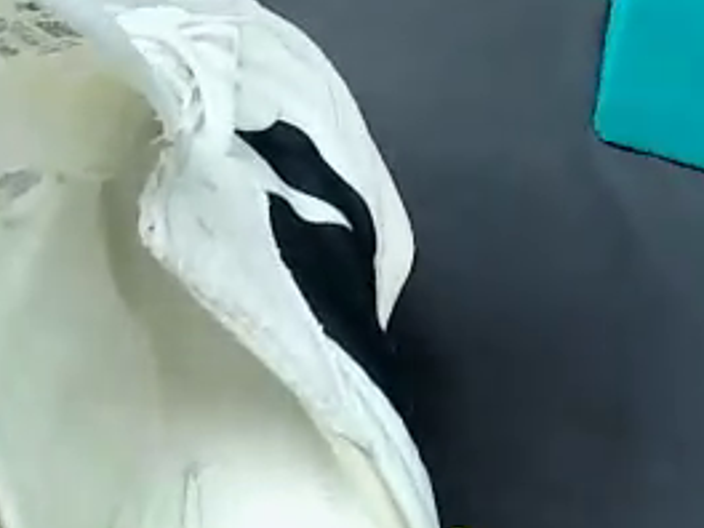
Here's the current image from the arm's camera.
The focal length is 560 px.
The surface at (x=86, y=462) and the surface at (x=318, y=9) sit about 45.4 cm from each other.
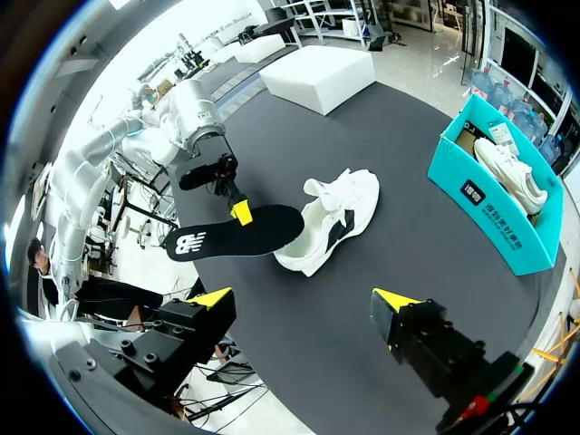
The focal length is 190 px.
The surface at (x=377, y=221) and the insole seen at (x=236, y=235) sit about 30.8 cm from each other.
